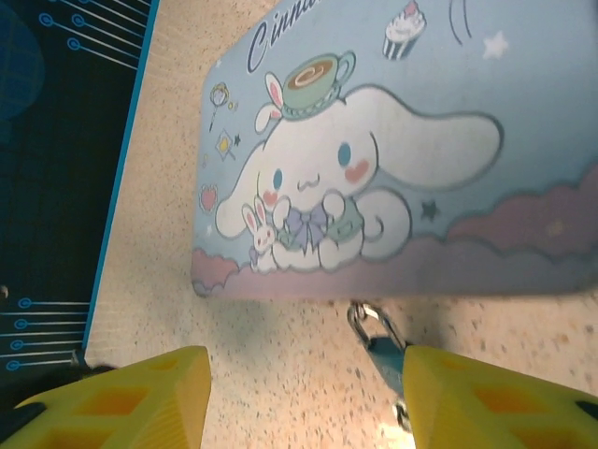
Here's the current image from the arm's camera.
Pixel 545,77 and pixel 315,264: which is further from the camera?
For pixel 545,77 versus pixel 315,264, the deeper object is pixel 315,264.

Depth estimate for pixel 257,84, please.
In camera coordinates, pixel 257,84 has a depth of 16.3 centimeters.

Give the depth of pixel 240,253 relative to the camera.
From the look of it, pixel 240,253 is 15.6 centimeters from the camera.

